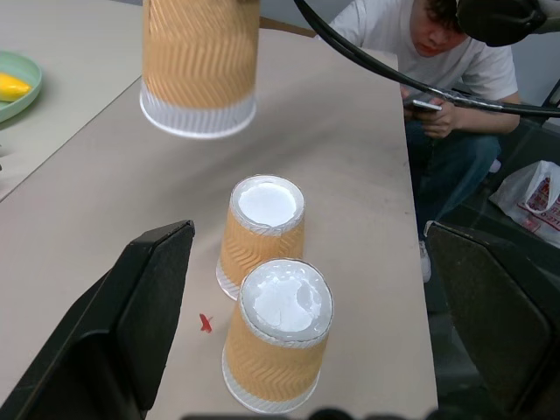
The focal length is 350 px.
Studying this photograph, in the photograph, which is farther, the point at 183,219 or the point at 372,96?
the point at 372,96

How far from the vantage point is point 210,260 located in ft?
0.963

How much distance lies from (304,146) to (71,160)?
0.261 meters

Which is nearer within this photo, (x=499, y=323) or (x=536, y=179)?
(x=499, y=323)

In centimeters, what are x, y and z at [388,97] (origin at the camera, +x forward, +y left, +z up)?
(54.4, -17.4, 18.3)

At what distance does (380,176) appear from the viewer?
1.316 feet

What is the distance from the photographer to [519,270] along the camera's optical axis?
0.227 feet

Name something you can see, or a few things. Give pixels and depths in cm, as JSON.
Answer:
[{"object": "seated person", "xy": [429, 52], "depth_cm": 88.3}]

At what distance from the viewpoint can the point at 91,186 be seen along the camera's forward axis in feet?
1.108

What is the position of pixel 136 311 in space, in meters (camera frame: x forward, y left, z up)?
(0.064, 0.027, -0.019)

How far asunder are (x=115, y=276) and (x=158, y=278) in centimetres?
1.0

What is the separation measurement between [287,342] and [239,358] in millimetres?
40

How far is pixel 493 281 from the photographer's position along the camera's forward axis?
0.237 feet

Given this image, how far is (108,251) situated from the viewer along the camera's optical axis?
0.289 metres

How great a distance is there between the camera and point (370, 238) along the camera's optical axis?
33.3 cm

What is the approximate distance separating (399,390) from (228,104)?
0.225 m

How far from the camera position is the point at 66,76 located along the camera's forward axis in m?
0.476

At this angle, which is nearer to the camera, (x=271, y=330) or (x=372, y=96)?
(x=271, y=330)
